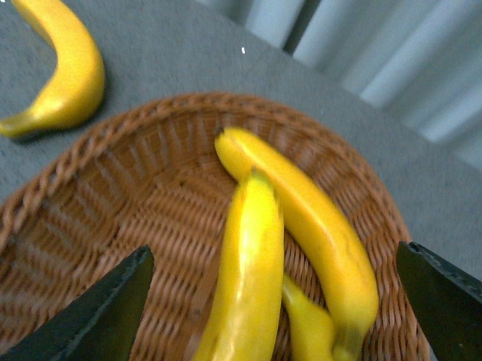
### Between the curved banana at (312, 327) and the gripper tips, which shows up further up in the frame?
the gripper tips

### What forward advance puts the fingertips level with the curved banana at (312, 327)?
4.9 cm

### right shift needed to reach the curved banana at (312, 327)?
yes

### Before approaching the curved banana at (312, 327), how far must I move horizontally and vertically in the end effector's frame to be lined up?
right by 3.9 cm; down by 11.4 cm

